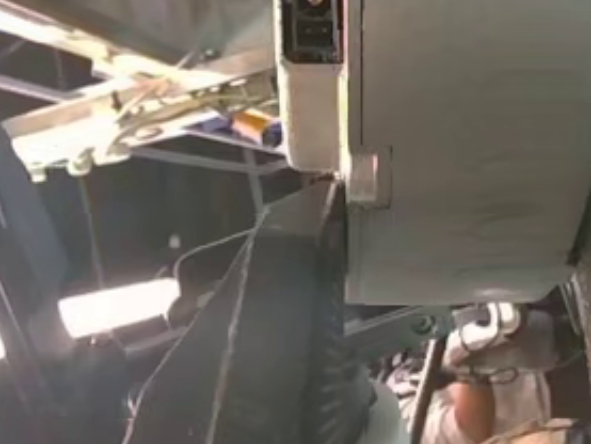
Q: Tell me the distance between the camera and the surface at (306, 50). Use m. Digits only.
A: 0.092
Q: Tell me the distance between the camera and the surface at (432, 195). Use m. Digits only.
A: 0.090
Q: Tell me the distance between the camera and the surface at (374, 176). Use m. Digits only.
A: 0.088
